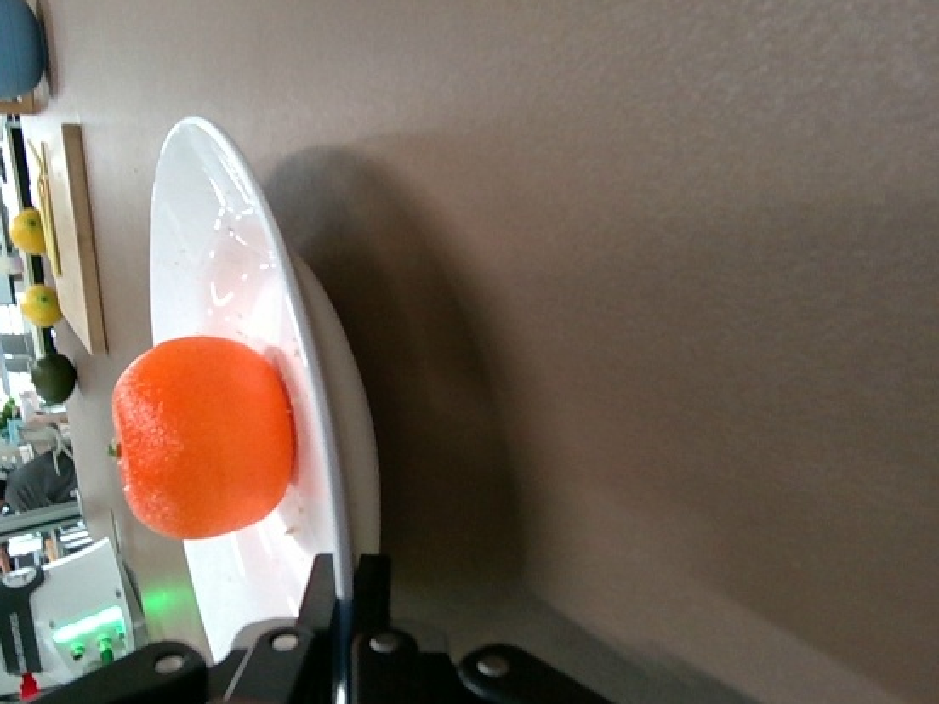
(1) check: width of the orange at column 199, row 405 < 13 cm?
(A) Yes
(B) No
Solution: A
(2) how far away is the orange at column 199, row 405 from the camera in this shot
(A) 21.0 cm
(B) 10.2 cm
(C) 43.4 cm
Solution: A
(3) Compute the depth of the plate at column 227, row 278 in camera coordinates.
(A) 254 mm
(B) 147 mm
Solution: A
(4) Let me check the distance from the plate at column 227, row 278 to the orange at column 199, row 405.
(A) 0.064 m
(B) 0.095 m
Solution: A
